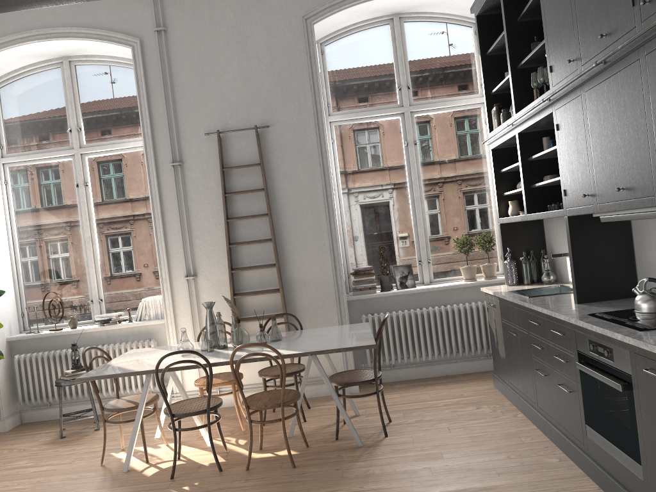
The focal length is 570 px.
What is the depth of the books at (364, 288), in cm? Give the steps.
Edge pixels: (352, 289), (376, 287)
True size: about 25.9 cm
Apparent size = sqrt((376 - 352)^2 + (289 - 287)^2) = 24 px
Depth = focal length * true size / apparent size = 570 * 25.9 / 24 = 615.1 cm
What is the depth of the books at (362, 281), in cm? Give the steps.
Edge pixels: (352, 282), (375, 281)
True size: about 25.3 cm
Apparent size = sqrt((375 - 352)^2 + (282 - 281)^2) = 23 px
Depth = focal length * true size / apparent size = 570 * 25.3 / 23 = 627.0 cm
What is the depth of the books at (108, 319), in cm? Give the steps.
Edge pixels: (94, 319), (119, 317)
True size: about 26.8 cm
Apparent size = sqrt((119 - 94)^2 + (319 - 317)^2) = 25 px
Depth = focal length * true size / apparent size = 570 * 26.8 / 25 = 611.0 cm
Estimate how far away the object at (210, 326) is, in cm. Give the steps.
Edge pixels: (207, 301), (211, 350)
True size: about 42.0 cm
Apparent size = sqrt((211 - 207)^2 + (350 - 301)^2) = 49 px
Depth = focal length * true size / apparent size = 570 * 42.0 / 49 = 488.6 cm
